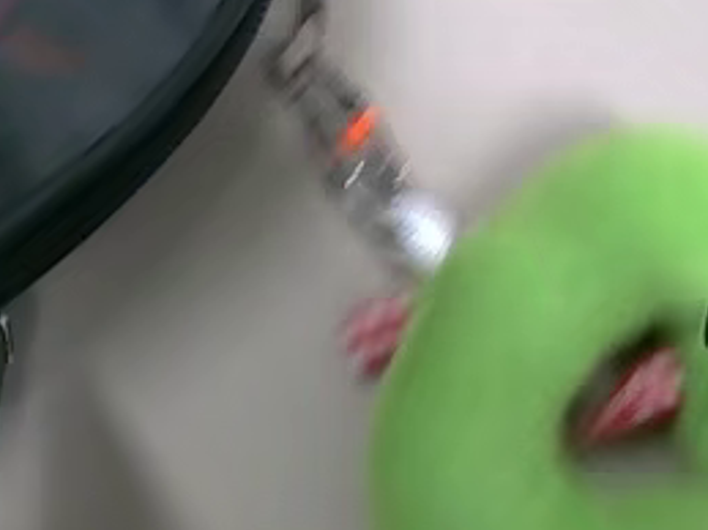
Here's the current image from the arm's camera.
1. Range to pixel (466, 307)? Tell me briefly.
It's 11.9 cm away.
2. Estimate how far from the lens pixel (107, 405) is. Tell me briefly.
11.9 cm from the camera.
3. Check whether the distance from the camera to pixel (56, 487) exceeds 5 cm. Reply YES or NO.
YES
